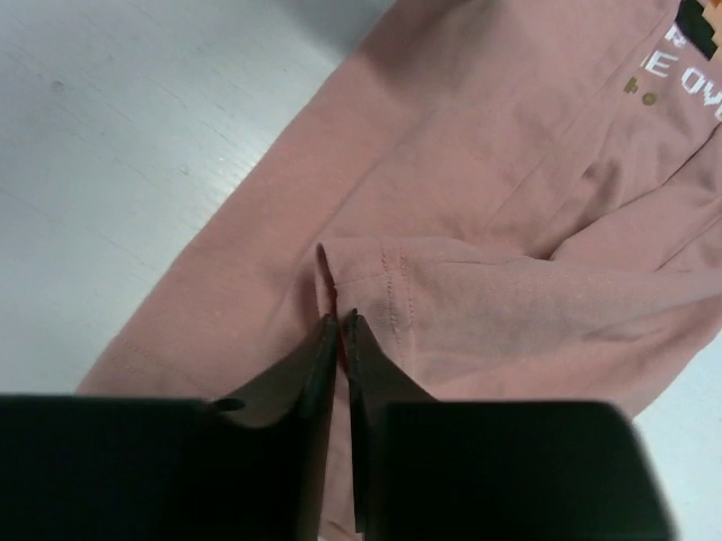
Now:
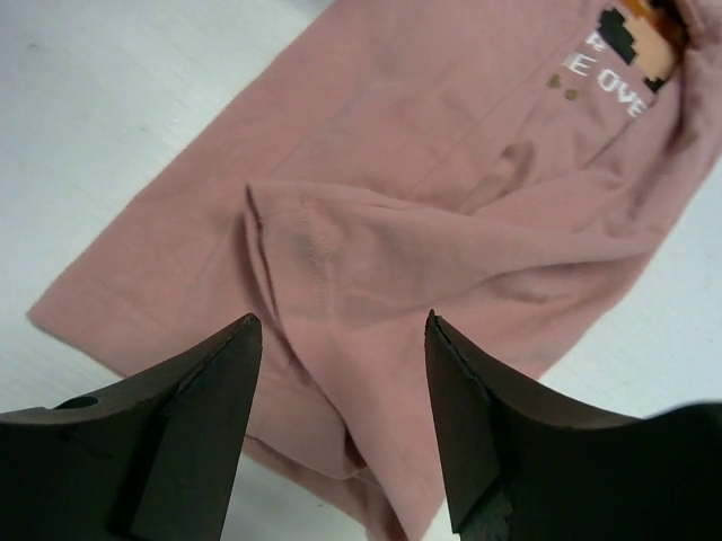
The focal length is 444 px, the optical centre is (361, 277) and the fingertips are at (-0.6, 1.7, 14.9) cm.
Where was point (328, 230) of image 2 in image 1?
[415, 293]
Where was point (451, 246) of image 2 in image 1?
[553, 299]
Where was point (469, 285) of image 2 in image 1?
[570, 340]
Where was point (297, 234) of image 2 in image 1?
[379, 301]
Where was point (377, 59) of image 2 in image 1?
[439, 73]
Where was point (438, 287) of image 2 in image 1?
[533, 345]
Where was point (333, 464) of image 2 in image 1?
out of view
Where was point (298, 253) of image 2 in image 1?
[379, 321]
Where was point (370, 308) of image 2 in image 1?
[456, 370]
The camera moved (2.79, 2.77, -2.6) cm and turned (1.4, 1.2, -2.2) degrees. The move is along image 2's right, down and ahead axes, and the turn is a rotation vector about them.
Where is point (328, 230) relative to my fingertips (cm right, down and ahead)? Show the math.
Match in image 1: (415, 293)
Lens distortion: small
Without the rotation = (415, 293) rotated by (-1.4, -1.2, 2.2) degrees = (405, 306)
Disparity in x = 405 − 328 = 77 px
Pixels from centre = 405 − 361 = 44 px
Depth = (focal length × move right − pixels from centre × move ahead) / disparity = (444 × 2.79 − 44 × (-2.6)) / 77 = (1238.76 − (-114.4)) / 77 = 1353.16 / 77 = 17.6 cm
Right of the camera = (x − centre x) × depth / focal length = (328 − 361) × 17.6 / 444 = -1.3 cm
Down from the camera = (y − centre y) × depth / focal length = (230 − 277) × 17.6 / 444 = -1.9 cm
From the fingertips = (right, down, depth) − fingertips = (-1.3, -1.9, 17.6) − (-0.6, 1.7, 14.9) = (-0.7, -3.6, 2.7) cm
Between the fingers? no
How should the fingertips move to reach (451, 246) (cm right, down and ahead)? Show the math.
Match in image 1: (553, 299)
Lens distortion: small
Without the rotation = (553, 299) rotated by (-1.4, -1.2, 2.2) degrees = (541, 317)
Disparity in x = 541 − 451 = 90 px
Pixels from centre = 541 − 361 = 180 px
Depth = (focal length × move right − pixels from centre × move ahead) / disparity = (444 × 2.79 − 180 × (-2.6)) / 90 = (1238.76 − (-468)) / 90 = 1706.76 / 90 = 19.0 cm
Right of the camera = (x − centre x) × depth / focal length = (451 − 361) × 19.0 / 444 = 3.9 cm
Down from the camera = (y − centre y) × depth / focal length = (246 − 277) × 19.0 / 444 = -1.3 cm
From the fingertips = (right, down, depth) − fingertips = (3.9, -1.3, 19.0) − (-0.6, 1.7, 14.9) = (4.5, -3.0, 4.1) cm
Between the fingers? no
